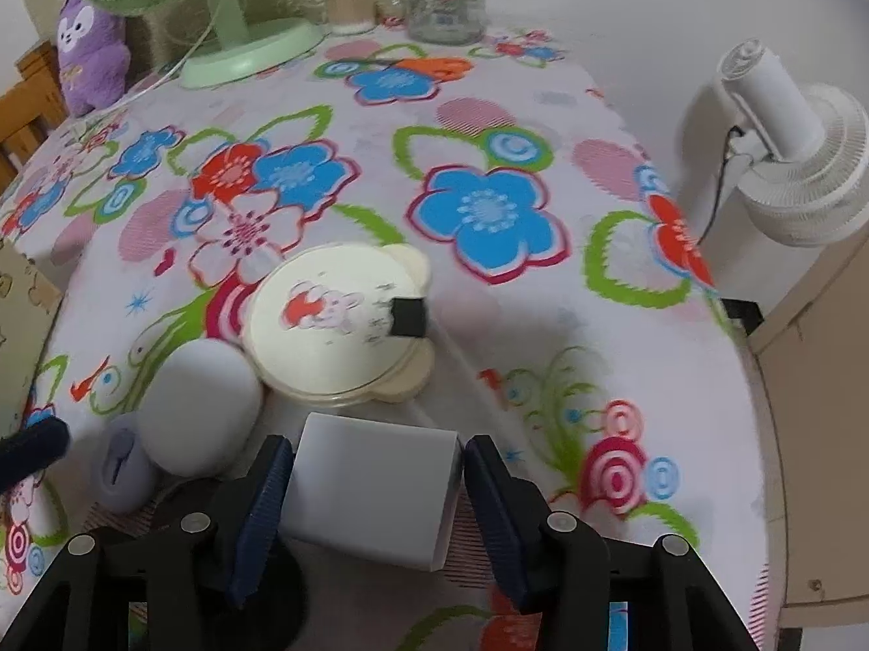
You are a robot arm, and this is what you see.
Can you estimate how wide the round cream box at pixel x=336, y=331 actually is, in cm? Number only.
7.4
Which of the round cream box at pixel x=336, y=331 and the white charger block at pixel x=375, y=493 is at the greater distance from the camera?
round cream box
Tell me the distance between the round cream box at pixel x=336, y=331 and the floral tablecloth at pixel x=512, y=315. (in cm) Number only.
7.1
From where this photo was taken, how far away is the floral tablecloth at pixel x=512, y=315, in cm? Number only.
15.7
